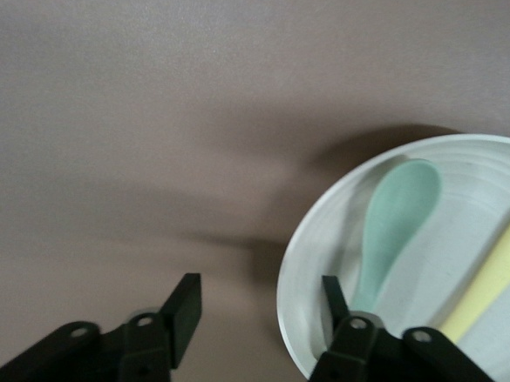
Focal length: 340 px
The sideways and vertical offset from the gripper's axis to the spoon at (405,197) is 8.2 cm right and 4.8 cm up.
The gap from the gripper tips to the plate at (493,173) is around 15.7 cm.
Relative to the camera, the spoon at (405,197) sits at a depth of 19.5 cm.
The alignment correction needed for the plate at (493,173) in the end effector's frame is 13.8 cm right and 6.1 cm up.
